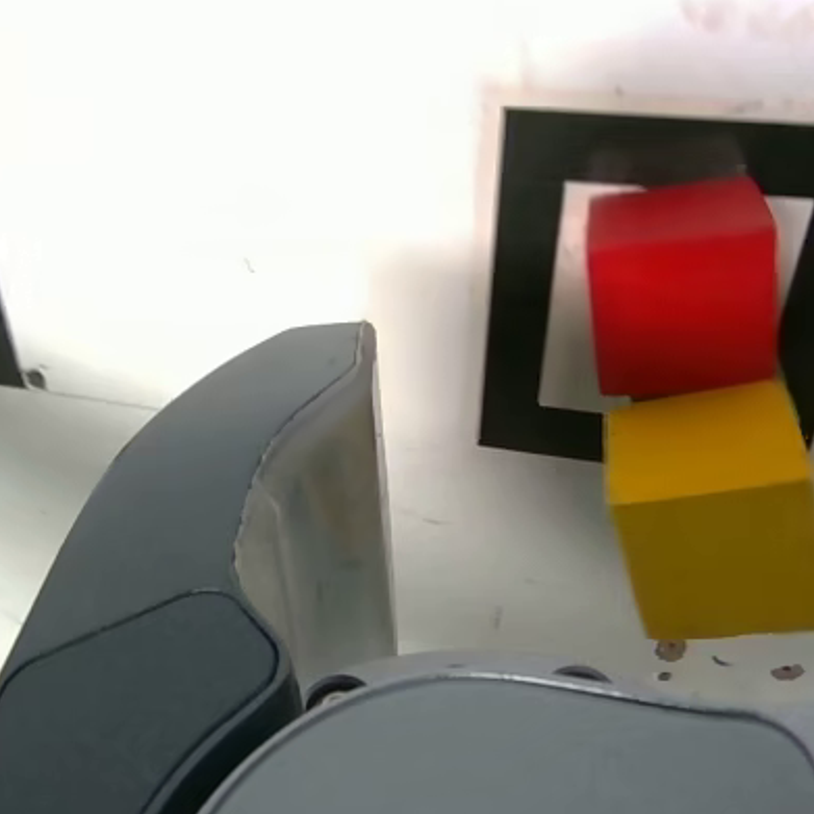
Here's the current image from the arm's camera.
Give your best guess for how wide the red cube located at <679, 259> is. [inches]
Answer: 1.5 inches
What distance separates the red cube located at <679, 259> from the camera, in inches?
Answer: 7.0 inches
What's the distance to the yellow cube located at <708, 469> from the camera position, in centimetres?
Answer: 17.0 centimetres
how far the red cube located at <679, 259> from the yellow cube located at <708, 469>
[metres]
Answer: 0.046 metres
